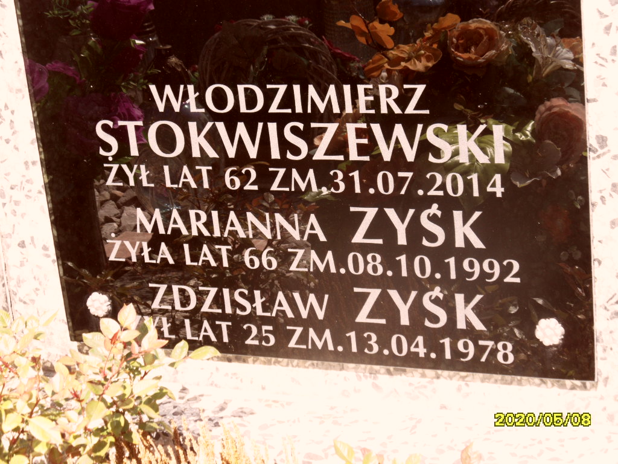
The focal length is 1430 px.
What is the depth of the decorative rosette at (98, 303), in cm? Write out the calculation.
Edge pixels: (98, 292), (98, 317)
Physical size ≈ 2.6 cm
Size in pixels = 317 − 292 = 25 px
Depth = focal length × physical size / size in pixels = 1430 × 2.6 / 25 = 148.7 cm
